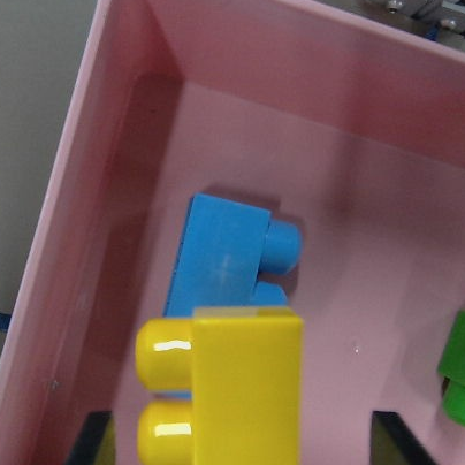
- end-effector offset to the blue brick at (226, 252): Left 4 millimeters, up 40 millimeters and forward 96 millimeters
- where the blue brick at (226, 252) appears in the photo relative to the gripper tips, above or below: Above
